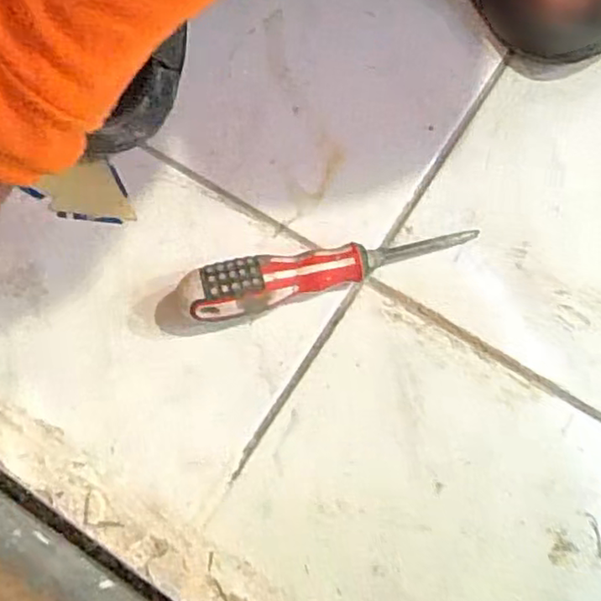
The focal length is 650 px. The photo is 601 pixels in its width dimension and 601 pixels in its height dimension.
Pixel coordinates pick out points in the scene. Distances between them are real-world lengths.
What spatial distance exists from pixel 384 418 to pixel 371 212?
12.4 centimetres

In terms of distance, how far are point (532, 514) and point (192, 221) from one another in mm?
251

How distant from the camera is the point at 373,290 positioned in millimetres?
376

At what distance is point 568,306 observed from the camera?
1.211 feet

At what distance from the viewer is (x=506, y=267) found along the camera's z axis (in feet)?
1.262

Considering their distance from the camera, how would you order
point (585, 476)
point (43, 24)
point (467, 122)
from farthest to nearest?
point (467, 122), point (585, 476), point (43, 24)

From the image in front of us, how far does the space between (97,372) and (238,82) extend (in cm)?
20.6

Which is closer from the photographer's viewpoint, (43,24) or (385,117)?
(43,24)

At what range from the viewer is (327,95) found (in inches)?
16.92

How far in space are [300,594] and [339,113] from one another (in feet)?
0.940

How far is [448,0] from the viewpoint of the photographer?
0.454 m

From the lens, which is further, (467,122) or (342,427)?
(467,122)

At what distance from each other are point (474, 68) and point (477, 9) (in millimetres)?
50

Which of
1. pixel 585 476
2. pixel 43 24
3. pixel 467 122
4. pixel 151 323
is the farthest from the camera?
pixel 467 122

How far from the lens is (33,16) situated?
0.759 ft

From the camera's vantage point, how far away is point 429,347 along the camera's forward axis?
366mm

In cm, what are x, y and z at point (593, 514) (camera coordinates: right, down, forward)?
(15.0, 10.9, 33.3)

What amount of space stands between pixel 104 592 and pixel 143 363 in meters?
0.115

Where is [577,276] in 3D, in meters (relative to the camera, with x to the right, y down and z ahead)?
(0.167, -0.014, 0.386)

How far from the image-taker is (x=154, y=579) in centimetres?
33.1

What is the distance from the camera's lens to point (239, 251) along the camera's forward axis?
38.9cm

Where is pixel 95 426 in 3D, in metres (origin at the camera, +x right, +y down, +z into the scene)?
(-0.109, 0.067, 0.357)

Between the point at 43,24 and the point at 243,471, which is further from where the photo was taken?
the point at 243,471
